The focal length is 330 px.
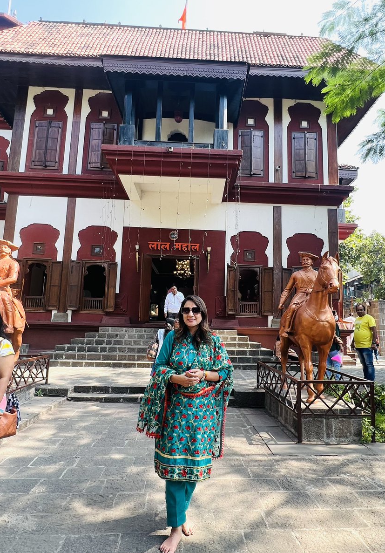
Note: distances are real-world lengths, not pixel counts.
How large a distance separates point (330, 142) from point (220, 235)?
5.57 metres

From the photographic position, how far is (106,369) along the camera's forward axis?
8.49 metres

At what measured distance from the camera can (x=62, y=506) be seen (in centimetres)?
268

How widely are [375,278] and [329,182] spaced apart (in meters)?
13.6

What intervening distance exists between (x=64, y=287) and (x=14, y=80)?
25.5ft

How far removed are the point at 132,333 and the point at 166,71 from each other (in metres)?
8.31

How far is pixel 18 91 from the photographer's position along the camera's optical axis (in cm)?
1247

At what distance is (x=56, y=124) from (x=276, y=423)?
490 inches

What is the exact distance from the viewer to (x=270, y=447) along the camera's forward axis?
159 inches

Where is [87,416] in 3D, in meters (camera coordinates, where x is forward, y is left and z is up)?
(5.23, 1.64, -2.19)

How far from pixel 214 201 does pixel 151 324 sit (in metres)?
4.93

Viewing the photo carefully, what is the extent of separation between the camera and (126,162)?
33.4 ft

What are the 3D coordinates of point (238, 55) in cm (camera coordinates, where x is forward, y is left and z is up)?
(1210, -167, 797)

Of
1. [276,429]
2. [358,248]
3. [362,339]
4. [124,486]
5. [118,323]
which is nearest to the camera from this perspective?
[124,486]

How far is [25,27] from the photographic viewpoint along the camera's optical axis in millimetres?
13937

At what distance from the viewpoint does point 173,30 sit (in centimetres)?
1435

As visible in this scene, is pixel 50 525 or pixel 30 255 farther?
pixel 30 255

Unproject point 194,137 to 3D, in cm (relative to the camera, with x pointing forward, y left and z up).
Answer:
(1285, -9, 533)

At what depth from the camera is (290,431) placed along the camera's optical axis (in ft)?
15.0

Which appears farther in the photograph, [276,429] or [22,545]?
[276,429]

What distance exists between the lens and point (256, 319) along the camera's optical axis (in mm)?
11698

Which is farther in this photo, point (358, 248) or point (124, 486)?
point (358, 248)

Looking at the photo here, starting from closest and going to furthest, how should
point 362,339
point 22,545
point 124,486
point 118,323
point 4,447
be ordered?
point 22,545, point 124,486, point 4,447, point 362,339, point 118,323
